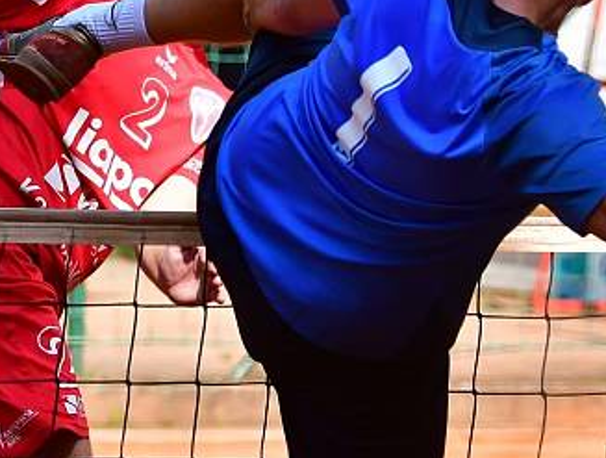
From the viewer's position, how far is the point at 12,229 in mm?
8885

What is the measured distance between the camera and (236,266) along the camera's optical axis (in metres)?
7.79

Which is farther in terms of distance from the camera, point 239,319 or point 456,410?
point 456,410

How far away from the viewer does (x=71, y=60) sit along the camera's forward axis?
8.58 meters

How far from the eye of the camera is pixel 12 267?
9236 millimetres

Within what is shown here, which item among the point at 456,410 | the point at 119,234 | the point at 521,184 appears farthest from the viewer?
the point at 456,410

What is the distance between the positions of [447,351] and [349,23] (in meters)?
0.84

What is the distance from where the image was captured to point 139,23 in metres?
8.42

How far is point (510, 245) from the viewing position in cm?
916

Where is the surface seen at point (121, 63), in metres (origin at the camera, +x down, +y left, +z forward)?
(-0.35, 0.38, 9.62)

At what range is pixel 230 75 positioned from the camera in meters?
24.3

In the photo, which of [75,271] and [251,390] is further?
[251,390]

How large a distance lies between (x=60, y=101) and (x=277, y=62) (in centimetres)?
131

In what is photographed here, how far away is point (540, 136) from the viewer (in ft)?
21.9

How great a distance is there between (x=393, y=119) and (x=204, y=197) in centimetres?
96

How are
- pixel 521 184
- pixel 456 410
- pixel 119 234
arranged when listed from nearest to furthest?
pixel 521 184
pixel 119 234
pixel 456 410

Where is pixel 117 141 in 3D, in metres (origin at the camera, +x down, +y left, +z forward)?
(-0.18, 0.39, 9.54)

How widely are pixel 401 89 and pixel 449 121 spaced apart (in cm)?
12

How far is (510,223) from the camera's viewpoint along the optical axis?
23.8 ft

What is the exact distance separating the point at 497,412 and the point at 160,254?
43.7 ft

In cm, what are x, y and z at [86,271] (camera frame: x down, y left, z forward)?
(9, 47, 978)

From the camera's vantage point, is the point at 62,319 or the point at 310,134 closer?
the point at 310,134

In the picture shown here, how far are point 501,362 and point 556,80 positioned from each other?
18192 millimetres
